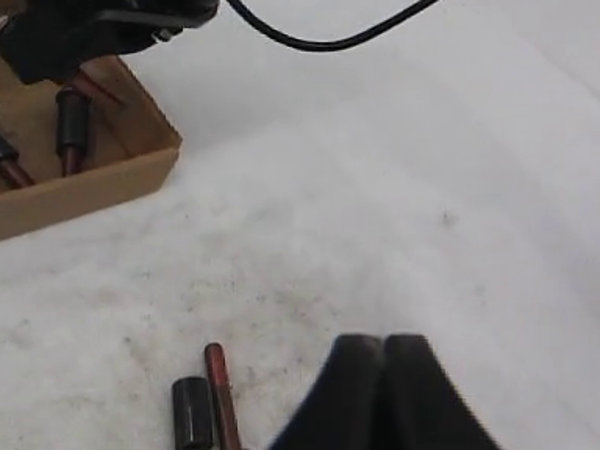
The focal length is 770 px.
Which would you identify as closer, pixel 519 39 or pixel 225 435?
pixel 225 435

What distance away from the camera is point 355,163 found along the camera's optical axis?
0.577m

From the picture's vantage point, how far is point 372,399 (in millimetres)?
96

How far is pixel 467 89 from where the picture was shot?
71.4 centimetres

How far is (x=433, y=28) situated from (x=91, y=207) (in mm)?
444

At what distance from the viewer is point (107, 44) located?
1.177 ft

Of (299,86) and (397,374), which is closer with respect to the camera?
(397,374)

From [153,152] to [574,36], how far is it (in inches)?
19.99

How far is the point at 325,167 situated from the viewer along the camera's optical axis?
0.560m

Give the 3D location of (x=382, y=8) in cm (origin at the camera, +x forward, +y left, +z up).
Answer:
(74.5, -8.0, 21.3)

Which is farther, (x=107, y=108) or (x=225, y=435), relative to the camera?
(x=107, y=108)

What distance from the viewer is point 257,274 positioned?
1.548 ft

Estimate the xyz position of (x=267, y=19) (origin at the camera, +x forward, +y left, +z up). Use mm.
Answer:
(652, 27, 175)

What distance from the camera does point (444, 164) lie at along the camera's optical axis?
62.2cm

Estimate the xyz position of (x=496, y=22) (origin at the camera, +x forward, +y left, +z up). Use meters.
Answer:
(0.832, -0.218, 0.225)

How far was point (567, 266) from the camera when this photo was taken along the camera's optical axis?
0.601m

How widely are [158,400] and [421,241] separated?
0.759 feet

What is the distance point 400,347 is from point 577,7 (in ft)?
2.461

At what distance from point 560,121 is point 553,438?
14.53 inches

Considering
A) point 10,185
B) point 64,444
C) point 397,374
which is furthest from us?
point 10,185

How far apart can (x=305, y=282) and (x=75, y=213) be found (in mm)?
140

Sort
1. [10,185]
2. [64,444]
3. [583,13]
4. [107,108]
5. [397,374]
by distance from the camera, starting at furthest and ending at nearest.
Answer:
[583,13] > [107,108] > [10,185] > [64,444] > [397,374]

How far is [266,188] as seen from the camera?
0.523 m
